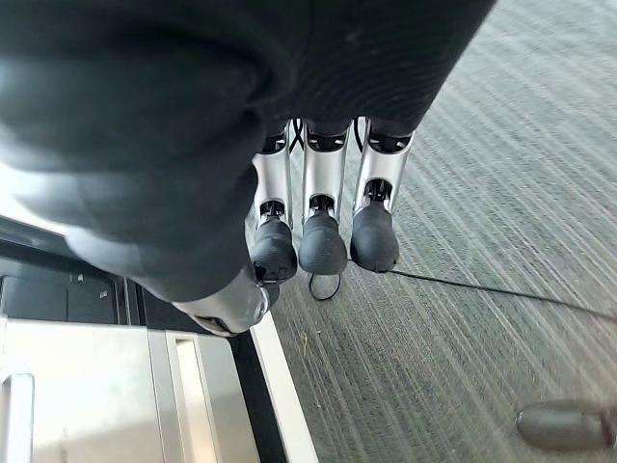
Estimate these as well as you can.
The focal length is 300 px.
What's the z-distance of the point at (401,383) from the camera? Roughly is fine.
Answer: roughly 61 centimetres
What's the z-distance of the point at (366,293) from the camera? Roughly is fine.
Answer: roughly 70 centimetres
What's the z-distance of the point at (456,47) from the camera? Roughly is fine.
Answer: roughly 7 centimetres
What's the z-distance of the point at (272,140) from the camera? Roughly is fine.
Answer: roughly 11 centimetres
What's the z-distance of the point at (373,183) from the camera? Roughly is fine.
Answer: roughly 13 centimetres
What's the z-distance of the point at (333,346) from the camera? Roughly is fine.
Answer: roughly 70 centimetres
